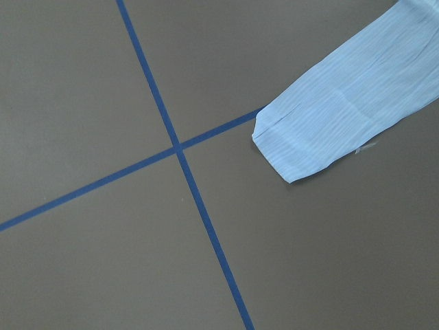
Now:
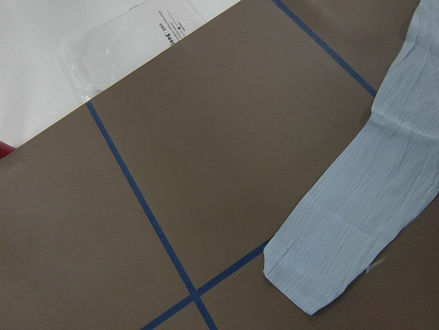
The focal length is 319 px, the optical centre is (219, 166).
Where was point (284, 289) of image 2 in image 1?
[269, 156]
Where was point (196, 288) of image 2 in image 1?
[180, 142]
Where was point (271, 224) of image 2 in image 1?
[270, 91]
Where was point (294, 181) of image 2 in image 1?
[305, 51]
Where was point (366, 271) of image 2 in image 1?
[355, 152]
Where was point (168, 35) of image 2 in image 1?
out of view
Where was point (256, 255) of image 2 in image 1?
[248, 119]
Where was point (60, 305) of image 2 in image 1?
[38, 136]
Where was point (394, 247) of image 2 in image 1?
[389, 133]
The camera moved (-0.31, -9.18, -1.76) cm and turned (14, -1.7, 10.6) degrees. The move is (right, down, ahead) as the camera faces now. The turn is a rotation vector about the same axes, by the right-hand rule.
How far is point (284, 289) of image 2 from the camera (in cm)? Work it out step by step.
In image 1: (269, 156)
Lens distortion: small
With the camera's turn undone = (269, 156) rotated by (-14, 1.7, -10.6) degrees = (284, 224)
Disparity in y = 224 - 289 = -65 px
Pixels from centre = 224 - 166 = 58 px
Depth = (focal length * move down - pixels from centre * move ahead) / disparity = (319 * (-9.18) - 58 * (-1.76)) / (-65) = (-2928.42 - (-102.08)) / (-65) = -2826.34 / (-65) = 43.5 cm
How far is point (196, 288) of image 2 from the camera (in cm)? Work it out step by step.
In image 1: (180, 142)
Lens distortion: small
With the camera's turn undone = (180, 142) rotated by (-14, 1.7, -10.6) degrees = (193, 227)
Disparity in y = 227 - 288 = -61 px
Pixels from centre = 227 - 166 = 61 px
Depth = (focal length * move down - pixels from centre * move ahead) / disparity = (319 * (-9.18) - 61 * (-1.76)) / (-61) = (-2928.42 - (-107.36)) / (-61) = -2821.06 / (-61) = 46.2 cm
